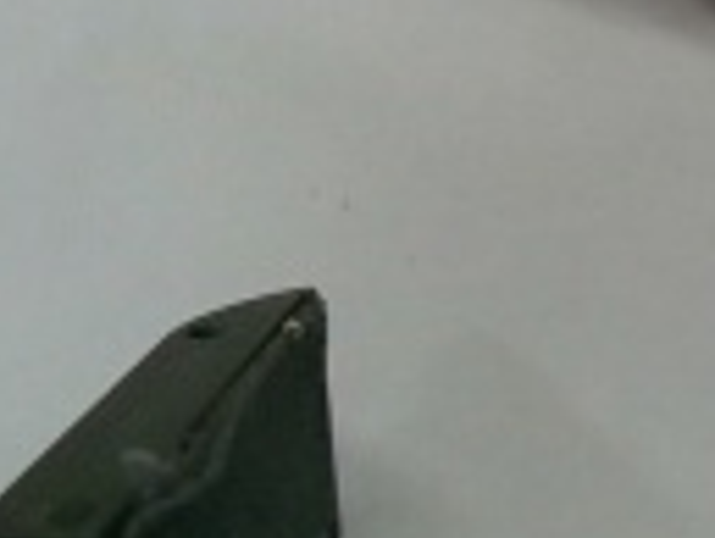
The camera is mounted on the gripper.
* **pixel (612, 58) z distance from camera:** 5 inches
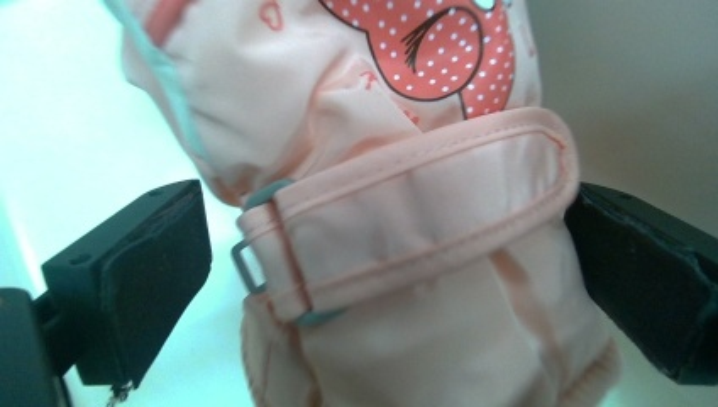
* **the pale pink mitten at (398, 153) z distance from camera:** 2 inches
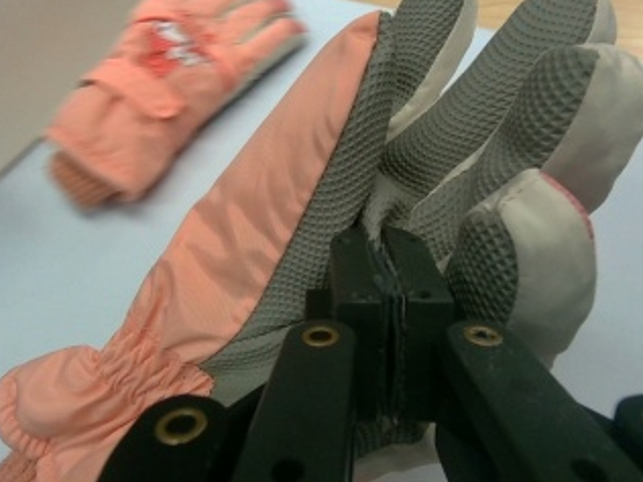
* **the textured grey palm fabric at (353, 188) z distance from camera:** 4 inches
